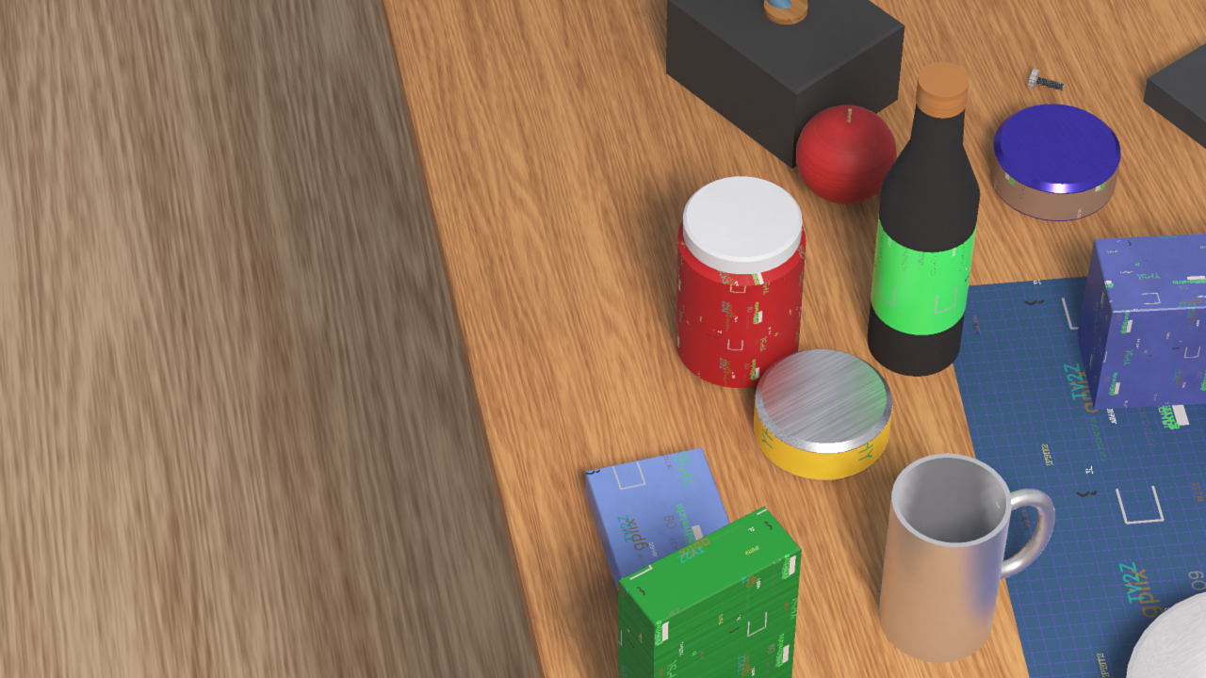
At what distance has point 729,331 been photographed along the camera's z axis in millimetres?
1798

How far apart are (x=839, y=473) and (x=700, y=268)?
6.00 inches

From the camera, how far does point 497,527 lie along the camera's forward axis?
2.840 metres

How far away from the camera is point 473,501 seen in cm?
286.2

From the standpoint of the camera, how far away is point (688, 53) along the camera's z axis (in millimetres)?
2000

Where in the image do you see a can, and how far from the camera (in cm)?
[1054, 162], 192.9 cm

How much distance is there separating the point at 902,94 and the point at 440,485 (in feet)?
3.217

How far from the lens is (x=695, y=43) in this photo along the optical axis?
6.516 ft

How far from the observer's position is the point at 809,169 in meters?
1.922

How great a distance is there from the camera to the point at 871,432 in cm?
177.6

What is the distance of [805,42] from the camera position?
6.404ft

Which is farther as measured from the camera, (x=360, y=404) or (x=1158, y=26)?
(x=360, y=404)

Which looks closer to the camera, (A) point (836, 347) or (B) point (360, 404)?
(A) point (836, 347)

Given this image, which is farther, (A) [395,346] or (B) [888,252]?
(A) [395,346]

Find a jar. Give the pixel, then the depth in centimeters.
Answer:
(739, 280), 176.6 centimeters

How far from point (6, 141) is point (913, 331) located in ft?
5.378

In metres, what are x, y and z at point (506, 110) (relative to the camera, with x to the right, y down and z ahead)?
(-0.067, -0.159, 2.015)

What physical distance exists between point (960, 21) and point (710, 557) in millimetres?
660

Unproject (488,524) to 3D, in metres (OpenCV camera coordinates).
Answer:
(-0.112, 0.181, 2.843)
